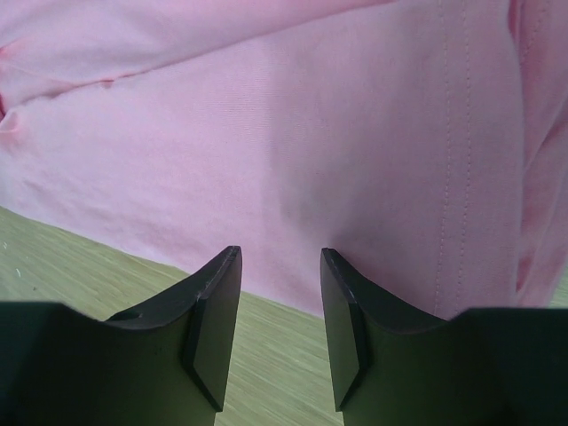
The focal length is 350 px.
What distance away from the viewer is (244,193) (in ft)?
0.63

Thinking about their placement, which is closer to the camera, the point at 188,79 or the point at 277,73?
the point at 277,73

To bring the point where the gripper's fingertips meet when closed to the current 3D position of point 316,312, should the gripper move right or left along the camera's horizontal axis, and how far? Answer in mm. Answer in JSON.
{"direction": "right", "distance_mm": 20}

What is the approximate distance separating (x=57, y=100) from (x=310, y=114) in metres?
0.22

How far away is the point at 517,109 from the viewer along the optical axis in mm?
108

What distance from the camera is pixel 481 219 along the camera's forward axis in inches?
4.81

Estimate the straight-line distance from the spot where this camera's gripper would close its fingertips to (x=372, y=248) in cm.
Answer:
4.1

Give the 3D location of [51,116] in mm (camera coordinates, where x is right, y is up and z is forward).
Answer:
(-189, 77, 278)

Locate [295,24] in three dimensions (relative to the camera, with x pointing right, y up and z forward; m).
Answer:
(0.004, 0.077, 0.142)

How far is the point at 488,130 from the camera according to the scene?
0.370ft

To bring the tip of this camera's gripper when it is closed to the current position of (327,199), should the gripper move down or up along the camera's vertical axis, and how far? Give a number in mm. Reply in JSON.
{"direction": "up", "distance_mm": 24}

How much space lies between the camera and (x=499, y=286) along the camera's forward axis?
0.422 feet

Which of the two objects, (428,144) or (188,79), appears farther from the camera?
(188,79)

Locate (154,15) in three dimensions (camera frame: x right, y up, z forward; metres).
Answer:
(-0.069, 0.104, 0.182)

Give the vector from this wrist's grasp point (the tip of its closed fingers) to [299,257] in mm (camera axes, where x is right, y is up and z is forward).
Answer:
(10, -6, 35)

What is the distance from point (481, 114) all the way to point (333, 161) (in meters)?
0.06

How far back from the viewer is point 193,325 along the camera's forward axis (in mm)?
75

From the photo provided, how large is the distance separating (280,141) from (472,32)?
3.39 inches

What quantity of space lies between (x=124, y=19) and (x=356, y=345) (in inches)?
8.29

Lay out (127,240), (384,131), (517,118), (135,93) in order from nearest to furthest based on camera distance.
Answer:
1. (517,118)
2. (384,131)
3. (135,93)
4. (127,240)

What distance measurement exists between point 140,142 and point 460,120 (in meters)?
0.19

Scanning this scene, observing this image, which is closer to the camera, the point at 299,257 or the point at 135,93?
the point at 299,257

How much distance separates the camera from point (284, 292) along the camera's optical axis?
0.20 m

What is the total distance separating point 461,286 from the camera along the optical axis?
13.4cm

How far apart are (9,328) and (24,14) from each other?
0.30 metres

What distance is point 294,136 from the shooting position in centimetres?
15.8

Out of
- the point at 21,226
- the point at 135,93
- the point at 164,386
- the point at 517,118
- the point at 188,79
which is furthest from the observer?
the point at 21,226
